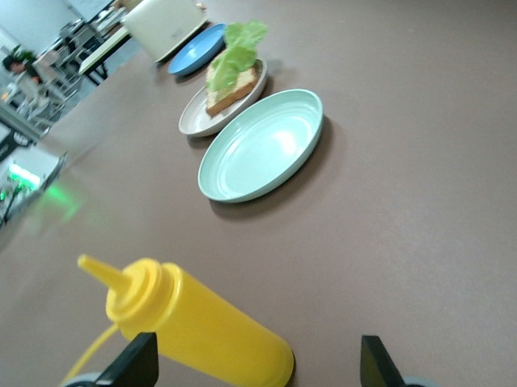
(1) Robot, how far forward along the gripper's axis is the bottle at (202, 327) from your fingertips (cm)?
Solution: 3.0 cm
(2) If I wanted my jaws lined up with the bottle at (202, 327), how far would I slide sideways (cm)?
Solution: left by 3.5 cm
